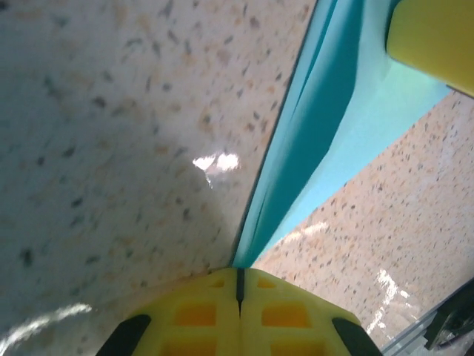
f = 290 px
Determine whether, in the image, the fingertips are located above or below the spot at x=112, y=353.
above

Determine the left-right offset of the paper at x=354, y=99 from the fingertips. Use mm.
right 35 mm

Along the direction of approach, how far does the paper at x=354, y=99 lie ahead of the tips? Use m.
0.025 m

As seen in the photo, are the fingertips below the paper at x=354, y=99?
yes

